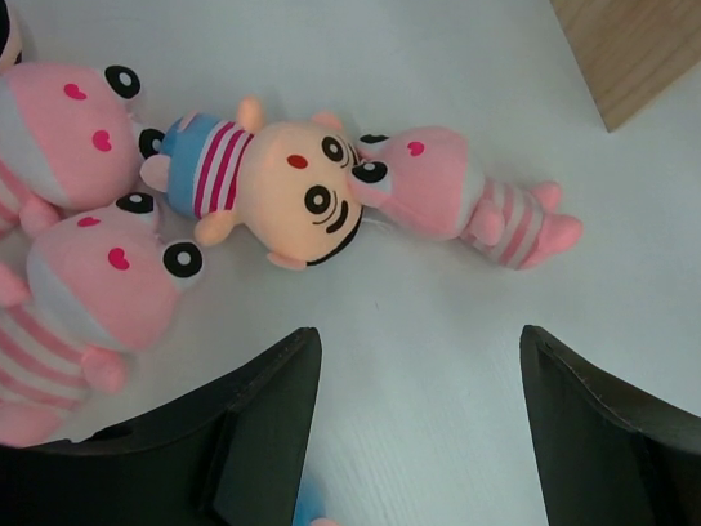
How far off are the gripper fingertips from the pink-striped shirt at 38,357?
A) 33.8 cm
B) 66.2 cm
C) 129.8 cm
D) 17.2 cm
A
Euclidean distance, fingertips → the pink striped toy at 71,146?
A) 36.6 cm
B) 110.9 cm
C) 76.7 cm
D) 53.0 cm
A
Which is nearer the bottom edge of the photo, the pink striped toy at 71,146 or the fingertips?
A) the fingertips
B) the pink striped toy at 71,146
A
